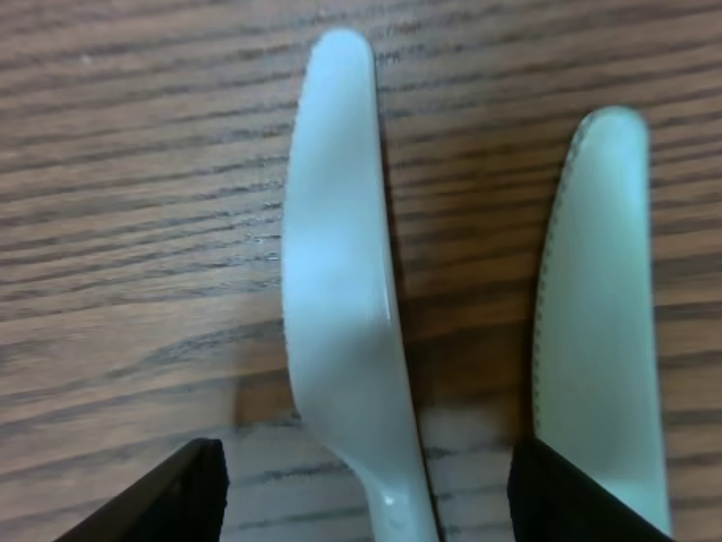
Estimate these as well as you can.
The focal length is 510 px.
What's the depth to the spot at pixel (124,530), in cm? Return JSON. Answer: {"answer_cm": 6.0}
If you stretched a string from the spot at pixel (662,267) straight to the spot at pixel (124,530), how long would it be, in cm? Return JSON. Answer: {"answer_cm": 9.6}
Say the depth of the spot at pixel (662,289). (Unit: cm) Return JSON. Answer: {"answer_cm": 9.5}
